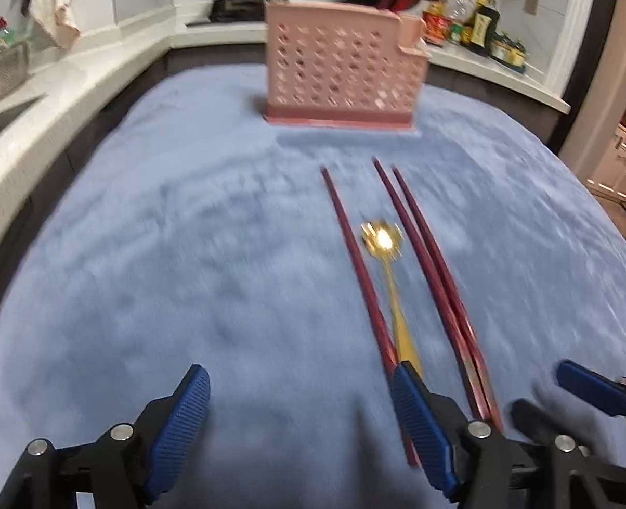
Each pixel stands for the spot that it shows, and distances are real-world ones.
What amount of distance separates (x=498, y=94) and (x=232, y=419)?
3.659ft

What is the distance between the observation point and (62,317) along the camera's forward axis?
0.152 meters

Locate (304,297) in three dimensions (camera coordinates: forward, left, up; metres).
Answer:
(0.187, 0.005, -0.025)

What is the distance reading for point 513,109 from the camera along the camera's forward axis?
0.854 metres

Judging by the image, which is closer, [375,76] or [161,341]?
[161,341]

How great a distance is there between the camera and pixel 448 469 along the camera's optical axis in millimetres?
60

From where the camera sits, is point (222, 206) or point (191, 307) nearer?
point (191, 307)

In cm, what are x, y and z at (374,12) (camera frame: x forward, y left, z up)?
(25.2, -6.5, 24.6)

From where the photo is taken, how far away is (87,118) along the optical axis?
328mm

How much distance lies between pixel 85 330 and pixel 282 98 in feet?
0.985

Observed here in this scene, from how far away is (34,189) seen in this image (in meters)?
0.237

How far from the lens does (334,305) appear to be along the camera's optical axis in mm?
187

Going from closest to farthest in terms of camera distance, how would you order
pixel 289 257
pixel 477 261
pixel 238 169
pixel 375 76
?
pixel 289 257
pixel 477 261
pixel 238 169
pixel 375 76

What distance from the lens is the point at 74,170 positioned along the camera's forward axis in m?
0.333

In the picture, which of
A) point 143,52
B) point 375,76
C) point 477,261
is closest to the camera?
point 477,261

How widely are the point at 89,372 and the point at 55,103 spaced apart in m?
0.386

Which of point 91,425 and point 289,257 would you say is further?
point 289,257

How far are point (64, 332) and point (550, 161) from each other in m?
0.621

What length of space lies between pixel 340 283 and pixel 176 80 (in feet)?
1.606

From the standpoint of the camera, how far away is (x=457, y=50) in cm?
85.9

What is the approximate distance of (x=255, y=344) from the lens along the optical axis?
0.164 m

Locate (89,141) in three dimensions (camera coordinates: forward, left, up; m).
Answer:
(0.357, 0.317, 0.171)

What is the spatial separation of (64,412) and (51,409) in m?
0.010
